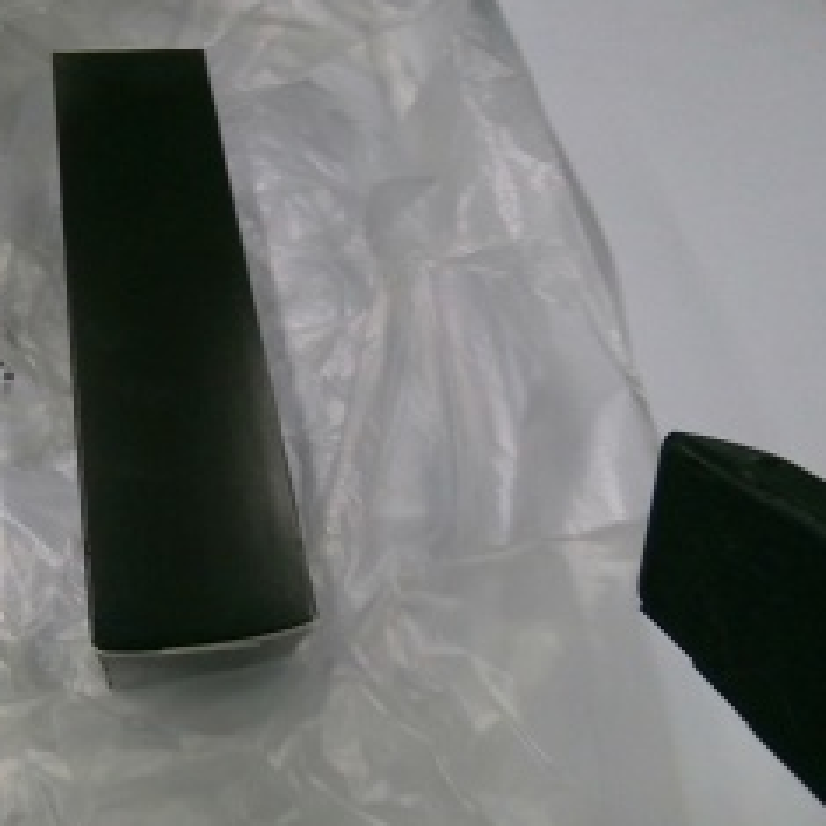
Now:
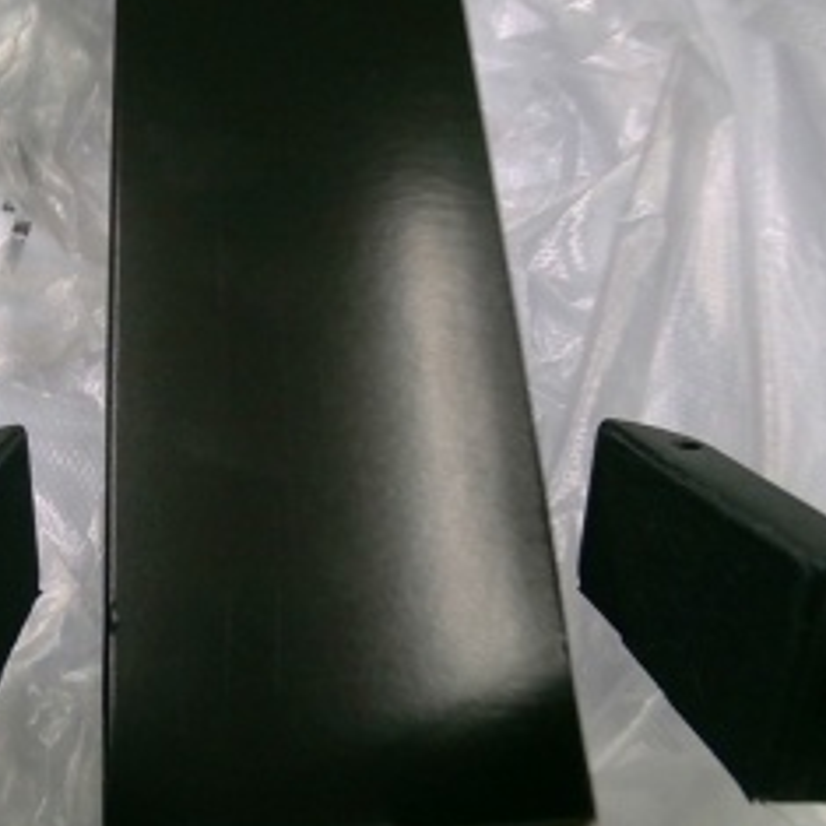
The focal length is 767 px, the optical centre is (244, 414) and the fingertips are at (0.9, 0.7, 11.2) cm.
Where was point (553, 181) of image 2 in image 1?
[332, 319]
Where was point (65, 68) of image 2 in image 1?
[29, 279]
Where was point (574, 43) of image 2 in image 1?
[336, 240]
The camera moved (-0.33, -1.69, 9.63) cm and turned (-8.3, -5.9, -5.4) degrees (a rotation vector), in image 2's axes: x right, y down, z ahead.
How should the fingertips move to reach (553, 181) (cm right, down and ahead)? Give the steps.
Match in image 1: (332, 319)
Lens distortion: small
Without the rotation = (332, 319) rotated by (8.3, 5.9, 5.4) degrees = (431, 214)
Parallax in x = 431 - 553 = -122 px
Pixels from centre = 431 - 244 = 187 px
Depth = (focal length · move right - pixels from centre · move ahead) / parallax = (767 · (-0.33) - 187 · 9.63) / (-122) = (-253.11 - 1800.81) / (-122) = -2053.92 / (-122) = 16.8 cm
Right of the camera = (x - centre x) · depth / focal length = (553 - 244) · 16.8 / 767 = 6.8 cm
Down from the camera = (y - centre y) · depth / focal length = (181 - 414) · 16.8 / 767 = -5.1 cm
From the fingertips = (right, down, depth) - fingertips = (6.8, -5.1, 16.8) - (0.9, 0.7, 11.2) = (5.9, -5.8, 5.6) cm
Between the fingers? no
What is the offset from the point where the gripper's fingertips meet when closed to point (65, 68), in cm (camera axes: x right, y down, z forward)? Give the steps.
Match in image 1: (29, 279)
Lens distortion: small
Without the rotation = (29, 279) rotated by (8.3, 5.9, 5.4) degrees = (125, 149)
Parallax in y = 149 - 68 = 81 px
Pixels from centre = 149 - 414 = -265 px
Depth = (focal length · move down - pixels from centre · move ahead) / parallax = (767 · (-1.69) - (-265) · 9.63) / 81 = (-1296.23 - (-2551.95)) / 81 = 1255.72 / 81 = 15.5 cm
Right of the camera = (x - centre x) · depth / focal length = (65 - 244) · 15.5 / 767 = -3.6 cm
Down from the camera = (y - centre y) · depth / focal length = (68 - 414) · 15.5 / 767 = -7.0 cm
From the fingertips = (right, down, depth) - fingertips = (-3.6, -7.0, 15.5) - (0.9, 0.7, 11.2) = (-4.5, -7.7, 4.3) cm
Between the fingers? no
